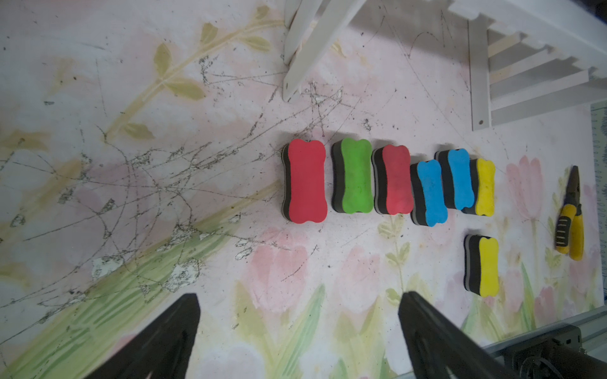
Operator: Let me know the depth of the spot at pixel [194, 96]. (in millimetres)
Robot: around 183 millimetres
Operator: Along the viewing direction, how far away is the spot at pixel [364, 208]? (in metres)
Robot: around 0.214 metres
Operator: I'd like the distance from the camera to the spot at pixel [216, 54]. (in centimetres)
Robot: around 19.1 centimetres
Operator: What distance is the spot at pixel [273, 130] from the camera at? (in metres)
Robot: around 0.206 metres
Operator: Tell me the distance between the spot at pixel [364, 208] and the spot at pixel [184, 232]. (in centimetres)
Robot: around 16.6 centimetres
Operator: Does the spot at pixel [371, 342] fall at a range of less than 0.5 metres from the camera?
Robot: yes
